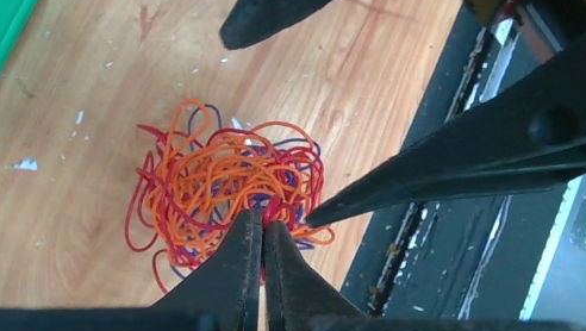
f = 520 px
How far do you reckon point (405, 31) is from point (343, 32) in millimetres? 52
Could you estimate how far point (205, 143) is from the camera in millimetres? 339
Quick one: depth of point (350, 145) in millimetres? 377
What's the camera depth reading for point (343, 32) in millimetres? 375
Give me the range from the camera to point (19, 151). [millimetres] 301
